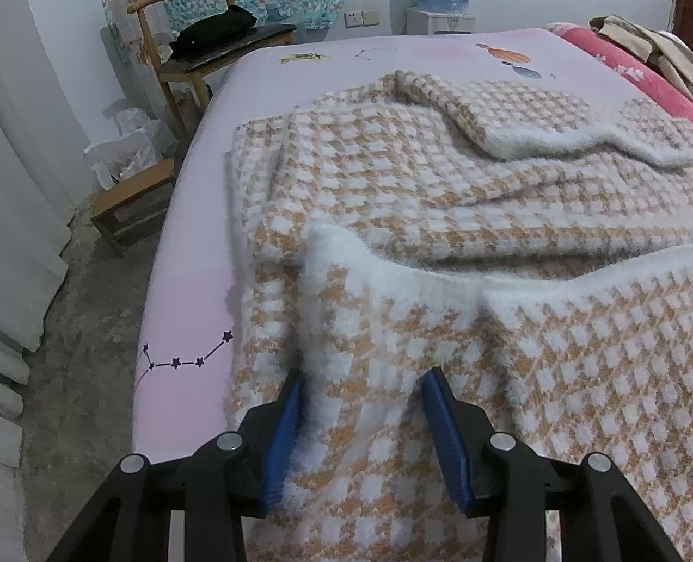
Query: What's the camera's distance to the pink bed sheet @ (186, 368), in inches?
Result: approx. 5.6 inches
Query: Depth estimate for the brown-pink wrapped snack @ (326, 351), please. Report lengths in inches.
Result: no brown-pink wrapped snack in this image
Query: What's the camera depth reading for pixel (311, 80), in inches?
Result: approx. 12.6 inches
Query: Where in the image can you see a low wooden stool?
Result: (135, 187)
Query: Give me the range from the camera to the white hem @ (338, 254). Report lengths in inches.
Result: approx. 4.2 inches
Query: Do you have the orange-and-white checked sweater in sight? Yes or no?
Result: yes
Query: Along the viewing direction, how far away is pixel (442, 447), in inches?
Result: approx. 3.2 inches
